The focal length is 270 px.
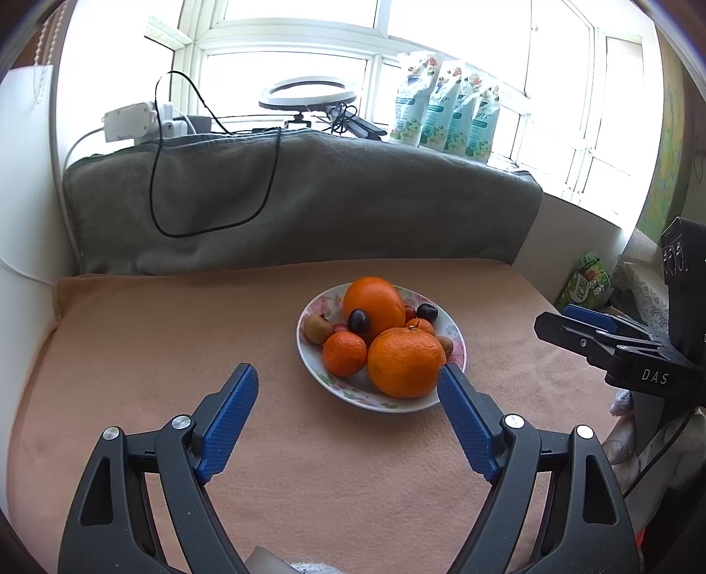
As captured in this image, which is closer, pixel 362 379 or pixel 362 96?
pixel 362 379

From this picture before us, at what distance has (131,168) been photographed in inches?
9.33

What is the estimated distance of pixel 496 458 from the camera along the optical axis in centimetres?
5.9

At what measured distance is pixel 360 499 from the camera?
0.163 metres

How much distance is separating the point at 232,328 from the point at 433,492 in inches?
10.50

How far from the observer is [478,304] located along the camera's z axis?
38.5cm

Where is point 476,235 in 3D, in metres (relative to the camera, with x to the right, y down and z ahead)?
(0.233, -0.104, 0.444)

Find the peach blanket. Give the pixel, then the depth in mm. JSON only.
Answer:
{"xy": [185, 336], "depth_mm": 269}

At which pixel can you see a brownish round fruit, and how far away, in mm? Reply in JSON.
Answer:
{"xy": [318, 328], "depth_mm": 252}

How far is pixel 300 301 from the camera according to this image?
0.342 m

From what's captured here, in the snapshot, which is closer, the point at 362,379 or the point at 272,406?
the point at 272,406

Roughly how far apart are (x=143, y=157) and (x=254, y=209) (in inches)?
6.90

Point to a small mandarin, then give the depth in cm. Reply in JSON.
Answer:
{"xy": [344, 353], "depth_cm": 22.8}

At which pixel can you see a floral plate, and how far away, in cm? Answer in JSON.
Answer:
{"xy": [455, 332], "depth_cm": 28.9}

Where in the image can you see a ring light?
(307, 95)

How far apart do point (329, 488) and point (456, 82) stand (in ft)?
2.233

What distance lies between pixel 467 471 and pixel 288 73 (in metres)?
1.225

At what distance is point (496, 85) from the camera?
1.376 feet

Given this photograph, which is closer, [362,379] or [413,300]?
[362,379]

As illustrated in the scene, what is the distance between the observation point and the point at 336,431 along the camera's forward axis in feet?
0.699

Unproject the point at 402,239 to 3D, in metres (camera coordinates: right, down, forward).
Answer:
(0.085, -0.084, 0.411)

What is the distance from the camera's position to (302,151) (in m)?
0.295
